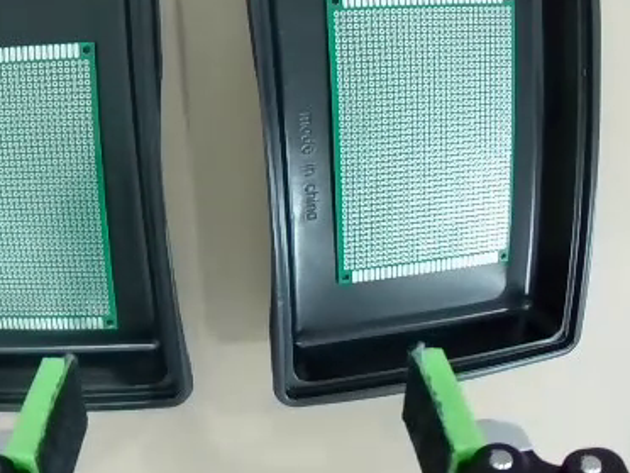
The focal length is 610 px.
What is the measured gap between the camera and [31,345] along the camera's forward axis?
9.70 inches

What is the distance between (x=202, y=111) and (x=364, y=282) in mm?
101

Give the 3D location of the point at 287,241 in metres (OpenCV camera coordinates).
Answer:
(-0.011, 0.002, 0.235)

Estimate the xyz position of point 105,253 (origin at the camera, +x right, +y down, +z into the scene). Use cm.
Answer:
(-8.4, 0.8, 23.7)

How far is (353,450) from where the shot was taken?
0.982ft

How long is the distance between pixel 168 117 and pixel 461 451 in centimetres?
16.9

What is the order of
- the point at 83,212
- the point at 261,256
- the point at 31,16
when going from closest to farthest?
the point at 31,16, the point at 83,212, the point at 261,256

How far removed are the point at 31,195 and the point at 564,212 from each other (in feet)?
0.72

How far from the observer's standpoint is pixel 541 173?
0.842 ft

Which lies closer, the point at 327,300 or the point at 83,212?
the point at 83,212

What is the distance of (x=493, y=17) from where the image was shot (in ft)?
0.77

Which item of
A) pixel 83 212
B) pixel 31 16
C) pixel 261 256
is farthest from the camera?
pixel 261 256

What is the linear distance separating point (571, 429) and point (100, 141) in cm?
29.7

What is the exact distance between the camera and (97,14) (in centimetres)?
20.4

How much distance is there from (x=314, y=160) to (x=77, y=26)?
0.10 meters

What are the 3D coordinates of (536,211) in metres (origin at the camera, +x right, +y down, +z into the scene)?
(0.100, -0.010, 0.263)

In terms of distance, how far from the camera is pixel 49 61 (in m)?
0.21

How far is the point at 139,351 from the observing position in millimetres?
248

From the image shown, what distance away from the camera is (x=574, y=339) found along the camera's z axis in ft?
0.85

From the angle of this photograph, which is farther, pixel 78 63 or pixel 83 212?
pixel 83 212

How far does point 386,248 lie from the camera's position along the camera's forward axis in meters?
0.26

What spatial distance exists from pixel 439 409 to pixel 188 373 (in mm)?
140

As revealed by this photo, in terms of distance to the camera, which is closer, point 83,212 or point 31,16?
point 31,16
